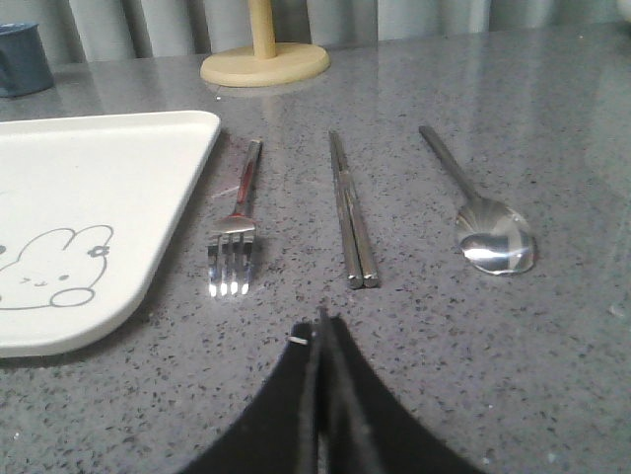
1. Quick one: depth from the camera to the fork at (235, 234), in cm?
24.9 cm
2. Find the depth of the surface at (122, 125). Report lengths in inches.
16.5 in
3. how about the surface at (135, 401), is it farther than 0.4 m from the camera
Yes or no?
no
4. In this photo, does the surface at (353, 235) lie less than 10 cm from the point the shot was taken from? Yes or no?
no
